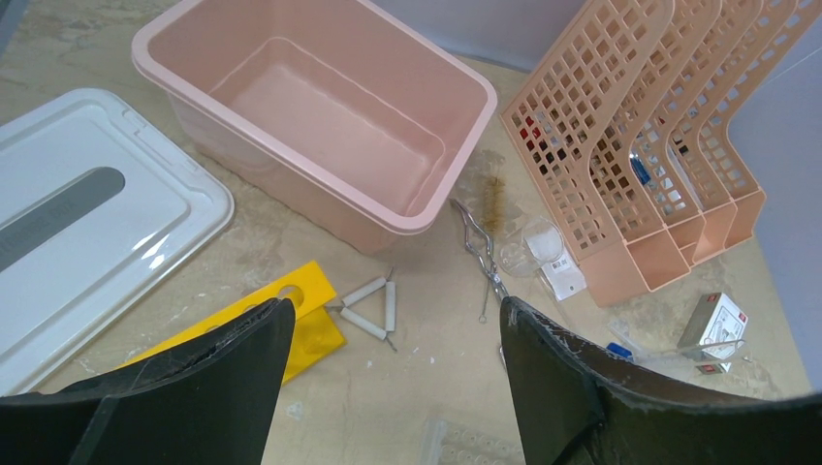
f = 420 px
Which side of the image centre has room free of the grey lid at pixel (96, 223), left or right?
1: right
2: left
1
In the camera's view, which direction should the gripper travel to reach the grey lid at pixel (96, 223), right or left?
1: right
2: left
2
